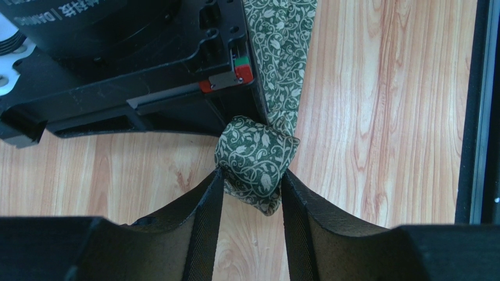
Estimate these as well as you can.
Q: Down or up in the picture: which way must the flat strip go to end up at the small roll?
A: Down
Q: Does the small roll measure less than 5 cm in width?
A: Yes
